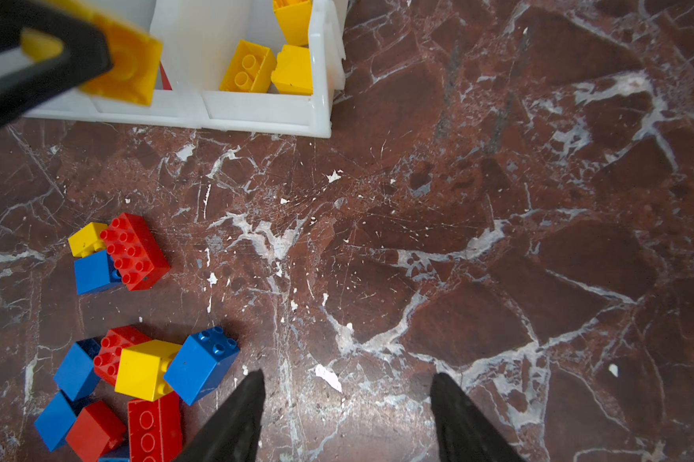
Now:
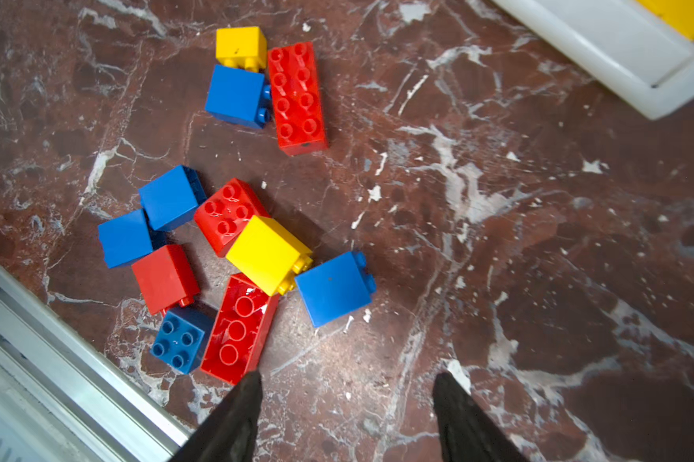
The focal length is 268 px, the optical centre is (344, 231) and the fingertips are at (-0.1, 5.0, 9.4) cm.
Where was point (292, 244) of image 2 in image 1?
[156, 353]
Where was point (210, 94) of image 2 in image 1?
[77, 282]
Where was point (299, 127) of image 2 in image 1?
[133, 271]
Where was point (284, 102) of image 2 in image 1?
[119, 261]
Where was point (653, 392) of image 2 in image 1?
[456, 299]
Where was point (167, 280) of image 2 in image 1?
[93, 434]
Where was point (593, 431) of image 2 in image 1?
[436, 356]
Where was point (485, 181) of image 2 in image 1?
[275, 226]
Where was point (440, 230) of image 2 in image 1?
[264, 277]
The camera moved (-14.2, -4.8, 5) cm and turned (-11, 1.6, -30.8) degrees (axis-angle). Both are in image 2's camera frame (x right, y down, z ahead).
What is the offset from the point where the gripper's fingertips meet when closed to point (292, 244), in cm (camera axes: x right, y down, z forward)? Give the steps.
In image 1: (156, 353)
Lens distortion: small
With the camera's turn undone = (156, 353) rotated by (11, -1.6, 30.8) degrees = (128, 188)
Disparity in x = 128 - 292 = -164 px
Pixels from centre = 128 - 344 = -216 px
Depth = (focal length * move right - pixels from centre * move ahead) / disparity = (268 * (-14.2) - (-216) * 5) / (-164) = (-3805.6 - (-1080)) / (-164) = -2725.6 / (-164) = 16.6 cm
Right of the camera = (x - centre x) * depth / focal length = (292 - 344) * 16.6 / 268 = -3.2 cm
Down from the camera = (y - centre y) * depth / focal length = (244 - 231) * 16.6 / 268 = 0.8 cm
From the fingertips = (right, down, depth) - fingertips = (-3.2, 0.8, 16.6) - (-0.1, 5.0, 9.4) = (-3.1, -4.2, 7.2) cm
Between the fingers? no
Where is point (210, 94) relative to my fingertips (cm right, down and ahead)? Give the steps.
In image 1: (77, 282)
Lens distortion: small
With the camera's turn undone = (77, 282) rotated by (11, -1.6, 30.8) degrees = (79, 79)
Disparity in x = 79 - 210 = -131 px
Pixels from centre = 79 - 344 = -265 px
Depth = (focal length * move right - pixels from centre * move ahead) / disparity = (268 * (-14.2) - (-265) * 5) / (-131) = (-3805.6 - (-1325)) / (-131) = -2480.6 / (-131) = 18.9 cm
Right of the camera: about -9.4 cm
Down from the camera: about -9.1 cm
From the fingertips = (right, down, depth) - fingertips = (-9.4, -9.1, 18.9) - (-0.1, 5.0, 9.4) = (-9.3, -14.1, 9.5) cm
Between the fingers? no
